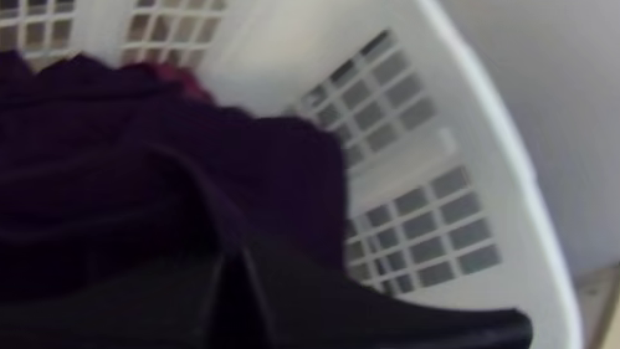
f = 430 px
* **deeper object, the spot at pixel <372, 88> vs the spot at pixel <553, 287>:** spot at pixel <372, 88>
* **farther from lens, the spot at pixel <573, 240> or the spot at pixel <477, 122>:** spot at pixel <573, 240>
* **the spot at pixel <3, 170> or the spot at pixel <553, 172> in front:** spot at pixel <3, 170>
* **straight-line distance the spot at pixel <3, 170> to the spot at pixel <477, 122> (meters):** 0.319
* **the spot at pixel <541, 290> z-depth (meters):** 0.271
* **true distance the spot at pixel <553, 172> to the spot at pixel <372, 88> (meters):** 0.276
